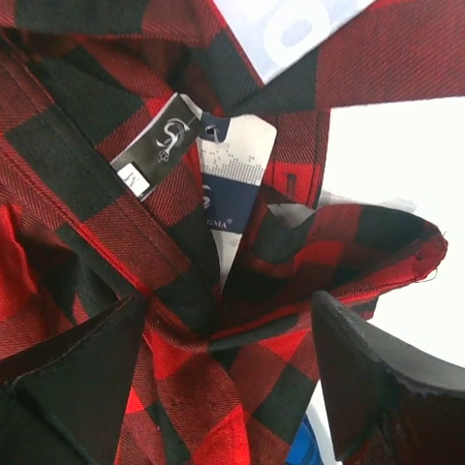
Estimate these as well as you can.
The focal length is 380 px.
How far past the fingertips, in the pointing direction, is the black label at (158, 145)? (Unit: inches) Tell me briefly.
Roughly 1.0 inches ahead of the tips.

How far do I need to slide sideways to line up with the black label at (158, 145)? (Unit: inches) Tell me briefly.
Should be 0.9 inches left.

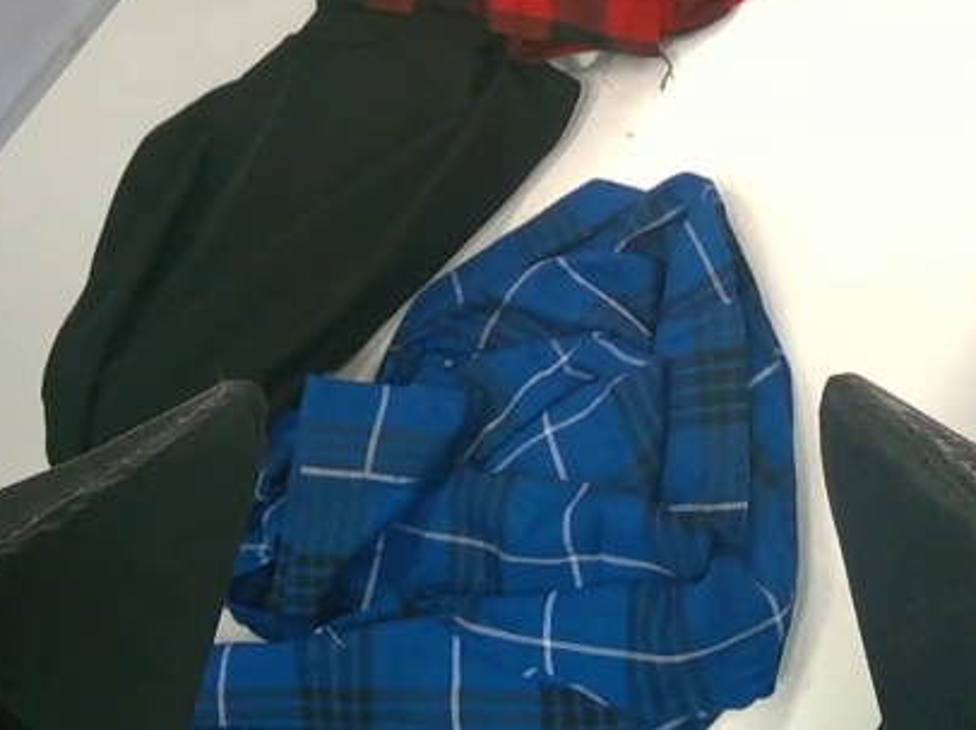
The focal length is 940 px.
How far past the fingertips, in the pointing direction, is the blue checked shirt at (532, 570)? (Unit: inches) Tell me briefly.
Roughly 4.6 inches ahead of the tips.

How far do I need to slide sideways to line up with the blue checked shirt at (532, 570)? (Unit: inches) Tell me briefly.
Should be 0.8 inches left.

